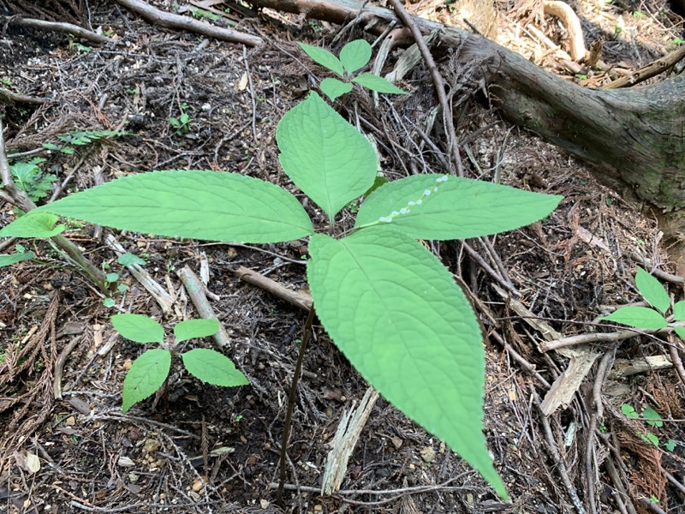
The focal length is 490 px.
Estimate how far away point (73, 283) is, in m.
0.39
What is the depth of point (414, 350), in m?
0.17
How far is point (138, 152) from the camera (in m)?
0.47
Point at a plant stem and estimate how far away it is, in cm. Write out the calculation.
Location: (291, 406)
Edge pixels: (277, 504), (312, 307)
Apparent size = √((312 − 277)² + (504 − 307)²) = 200 px
Real size ≈ 11.1 cm
Depth = focal length × real size / apparent size = 490 × 11.1 / 200 = 27.2 cm
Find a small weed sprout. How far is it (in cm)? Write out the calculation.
Location: (164, 357)
Edge pixels: (115, 328), (247, 379)
Apparent size = √((247 − 115)² + (379 − 328)²) = 142 px
Real size ≈ 9.2 cm
Depth = focal length × real size / apparent size = 490 × 9.2 / 142 = 31.7 cm
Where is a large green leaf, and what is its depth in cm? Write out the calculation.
Location: (192, 206)
Edge pixels: (40, 208), (307, 216)
Apparent size = √((307 − 40)² + (216 − 208)²) = 267 px
Real size ≈ 11.5 cm
Depth = focal length × real size / apparent size = 490 × 11.5 / 267 = 21.1 cm
